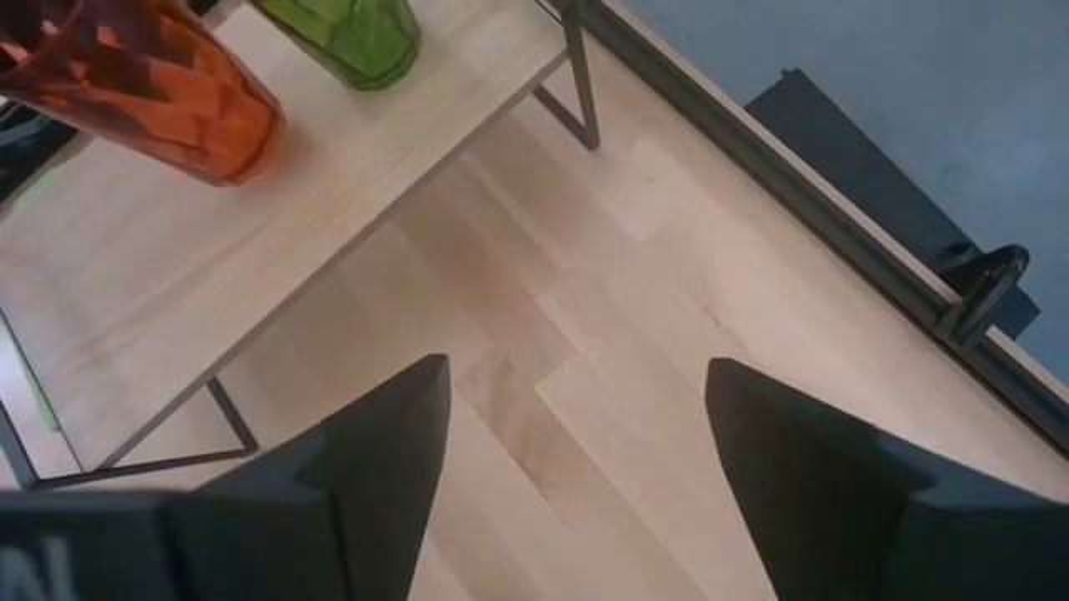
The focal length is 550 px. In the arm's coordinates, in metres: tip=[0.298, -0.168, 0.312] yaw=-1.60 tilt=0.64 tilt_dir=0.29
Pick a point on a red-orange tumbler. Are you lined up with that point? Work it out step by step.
Red-orange tumbler: pixel (117, 65)
Where the gripper would land if it went straight down: (642, 424)
Error right in the image ≈ -0.210 m
Error up in the image ≈ 0.150 m
Image right, in the arm's axes = (cos(yaw), sin(yaw)) = (cos(-1.60), sin(-1.60)) = (-0.029, -1.000)
Image up, in the arm's axes = (-sin(yaw), cos(yaw)) = (1.000, -0.029)
Move = error right × image right + error up × image up = -0.210 × (-0.029, -1.000) + 0.150 × (1.000, -0.029) = (0.156, 0.206) m
Target = tip + move = (0.298, -0.168) + (0.156, 0.206) = (0.454, 0.038) m
Length of the move = √(0.156² + 0.206²) = 0.258 m
Lined up (within 0.02 m)? 0.258 ≥ 0.02, so no
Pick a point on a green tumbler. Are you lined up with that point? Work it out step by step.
Green tumbler: pixel (358, 34)
Where the gripper would land if it went straight down: (642, 424)
Error right in the image ≈ -0.133 m
Error up in the image ≈ 0.201 m
Image right, in the arm's axes = (cos(yaw), sin(yaw)) = (cos(-1.60), sin(-1.60)) = (-0.029, -1.000)
Image up, in the arm's axes = (-sin(yaw), cos(yaw)) = (1.000, -0.029)
Move = error right × image right + error up × image up = -0.133 × (-0.029, -1.000) + 0.201 × (1.000, -0.029) = (0.205, 0.127) m
Target = tip + move = (0.298, -0.168) + (0.205, 0.127) = (0.503, -0.041) m
Length of the move = √(0.205² + 0.127²) = 0.241 m
Lined up (within 0.02 m)? 0.241 ≥ 0.02, so no
